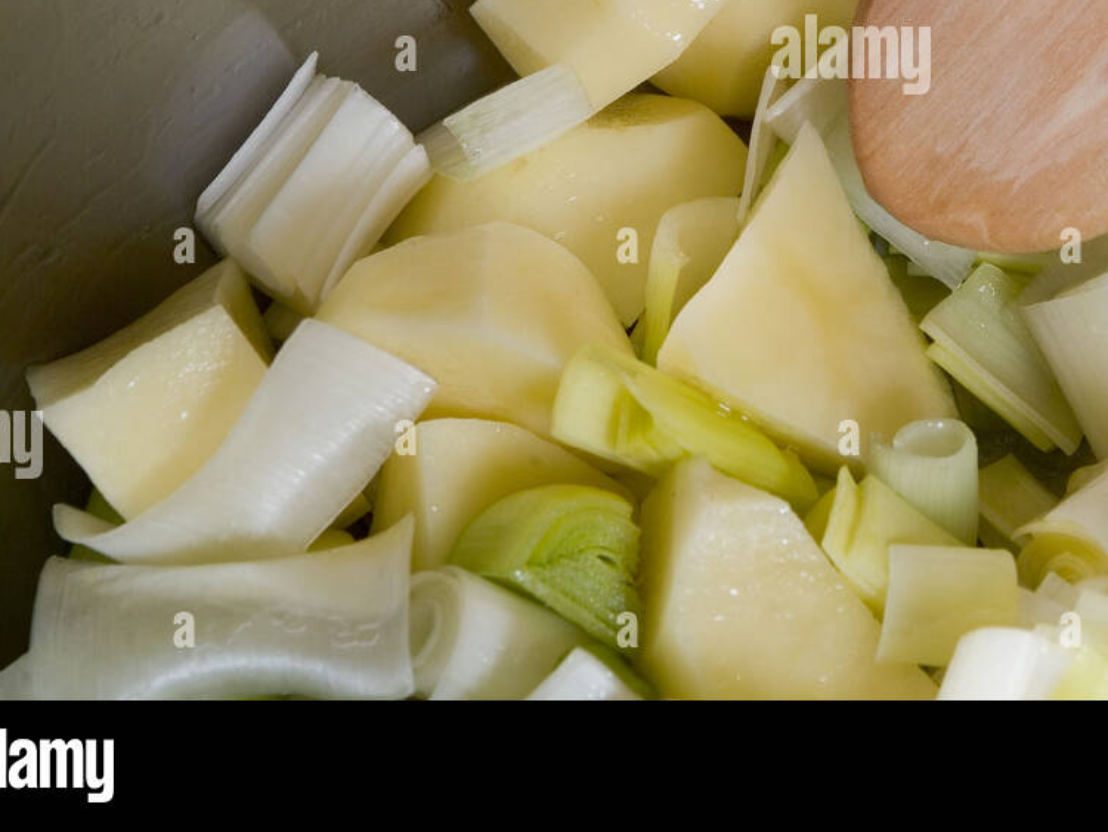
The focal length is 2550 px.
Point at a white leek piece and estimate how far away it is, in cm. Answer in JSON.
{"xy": [229, 628], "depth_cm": 36.0}
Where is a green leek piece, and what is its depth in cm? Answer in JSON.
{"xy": [665, 426], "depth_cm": 38.1}
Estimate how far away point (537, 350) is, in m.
0.389
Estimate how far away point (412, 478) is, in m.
0.383
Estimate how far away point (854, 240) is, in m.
0.406
